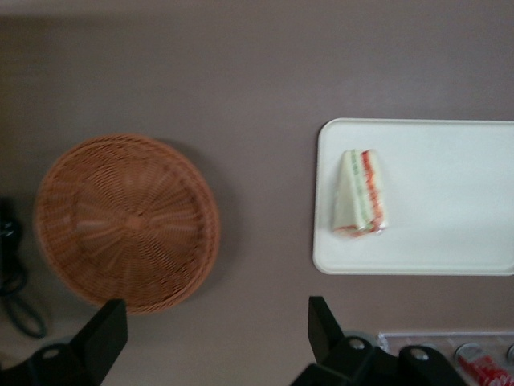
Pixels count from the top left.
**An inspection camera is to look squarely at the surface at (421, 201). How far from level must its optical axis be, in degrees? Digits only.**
90

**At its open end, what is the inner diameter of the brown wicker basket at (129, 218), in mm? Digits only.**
274

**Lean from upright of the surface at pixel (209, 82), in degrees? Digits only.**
90

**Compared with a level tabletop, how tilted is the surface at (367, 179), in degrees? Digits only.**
49

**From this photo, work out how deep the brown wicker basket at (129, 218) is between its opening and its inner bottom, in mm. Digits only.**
42

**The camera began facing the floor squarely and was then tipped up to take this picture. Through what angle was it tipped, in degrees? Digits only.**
9

